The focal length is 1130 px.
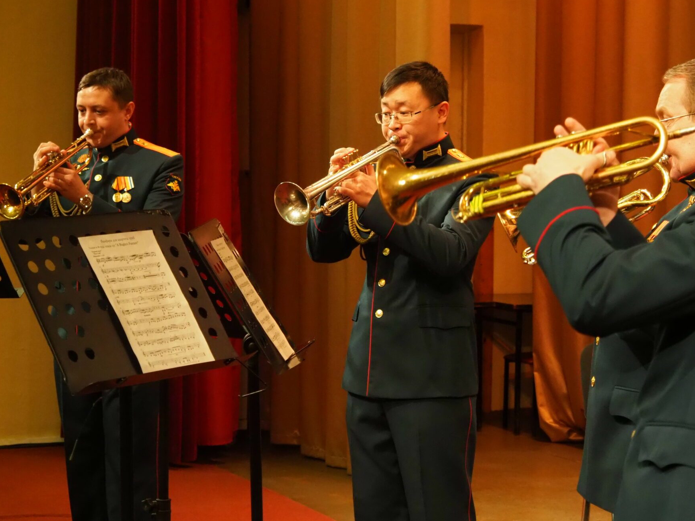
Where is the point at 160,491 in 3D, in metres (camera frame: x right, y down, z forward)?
(-0.48, 0.59, 2.94)

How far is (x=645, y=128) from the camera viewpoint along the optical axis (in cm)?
176

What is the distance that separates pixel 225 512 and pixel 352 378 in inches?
79.1

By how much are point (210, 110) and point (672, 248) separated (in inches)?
168

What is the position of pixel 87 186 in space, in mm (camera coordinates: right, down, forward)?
(-894, -256, 3911)

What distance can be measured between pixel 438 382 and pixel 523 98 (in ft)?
15.2

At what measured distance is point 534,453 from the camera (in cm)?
588

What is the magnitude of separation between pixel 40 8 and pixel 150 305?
3.97 metres

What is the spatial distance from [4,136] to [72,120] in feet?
1.18

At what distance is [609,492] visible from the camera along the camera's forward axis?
2.70 metres

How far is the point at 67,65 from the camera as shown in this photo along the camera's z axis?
6101 millimetres

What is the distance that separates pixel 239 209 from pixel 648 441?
4303 mm

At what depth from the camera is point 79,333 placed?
7.98 feet

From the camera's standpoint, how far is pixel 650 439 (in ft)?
5.34

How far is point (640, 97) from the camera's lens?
17.9ft

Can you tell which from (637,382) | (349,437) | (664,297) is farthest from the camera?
(349,437)

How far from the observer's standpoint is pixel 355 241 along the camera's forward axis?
9.86 ft

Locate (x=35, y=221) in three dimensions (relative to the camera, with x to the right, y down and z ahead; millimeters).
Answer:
(-676, -86, 2480)

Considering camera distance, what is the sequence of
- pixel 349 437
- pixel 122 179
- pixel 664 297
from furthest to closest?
pixel 122 179 > pixel 349 437 > pixel 664 297

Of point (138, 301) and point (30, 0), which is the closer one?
point (138, 301)

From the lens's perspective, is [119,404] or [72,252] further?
[119,404]

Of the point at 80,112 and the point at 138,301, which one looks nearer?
the point at 138,301

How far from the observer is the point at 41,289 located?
2418 mm
